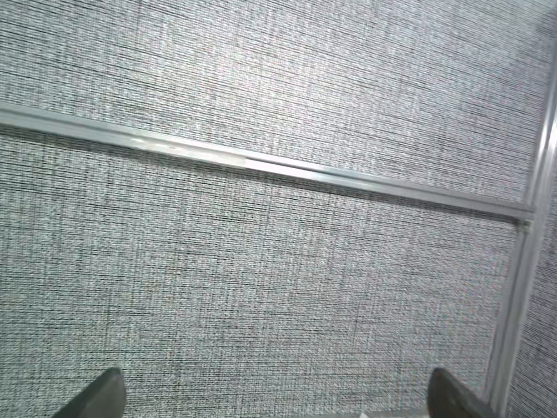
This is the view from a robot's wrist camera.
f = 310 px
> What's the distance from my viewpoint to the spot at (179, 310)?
53.9 cm
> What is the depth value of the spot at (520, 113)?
71.1 cm
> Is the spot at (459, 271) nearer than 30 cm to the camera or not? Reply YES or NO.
NO
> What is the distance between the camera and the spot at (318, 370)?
63.2 cm
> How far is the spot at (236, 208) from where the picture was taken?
54.7 cm
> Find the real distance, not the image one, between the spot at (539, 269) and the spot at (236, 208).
71.5 cm
